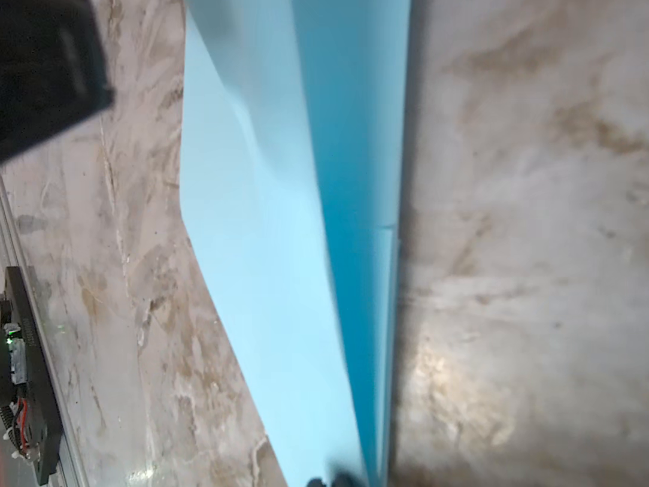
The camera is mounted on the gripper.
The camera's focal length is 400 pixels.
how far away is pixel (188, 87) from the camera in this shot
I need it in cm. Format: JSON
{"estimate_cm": 14.7}

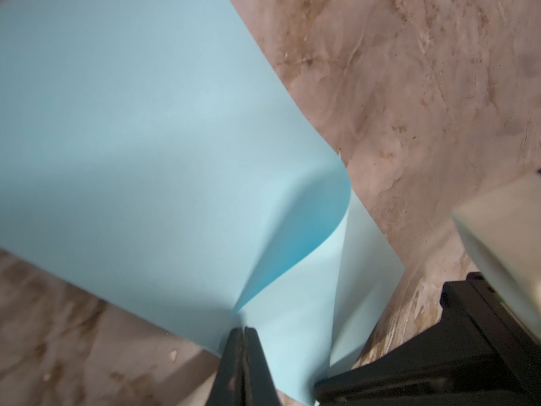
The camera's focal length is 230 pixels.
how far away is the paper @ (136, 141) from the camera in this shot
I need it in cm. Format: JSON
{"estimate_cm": 6.7}

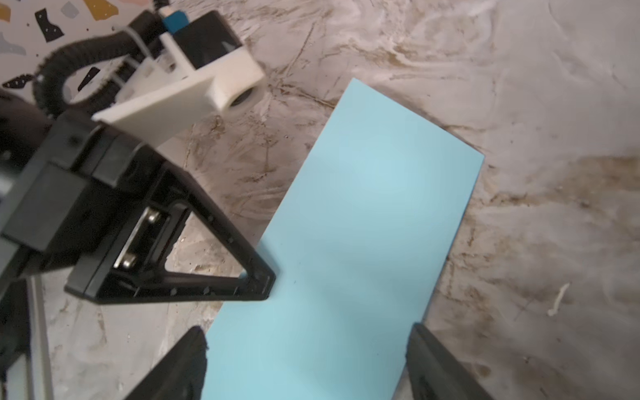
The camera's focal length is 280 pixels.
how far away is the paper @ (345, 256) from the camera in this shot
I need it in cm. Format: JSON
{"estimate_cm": 16.3}

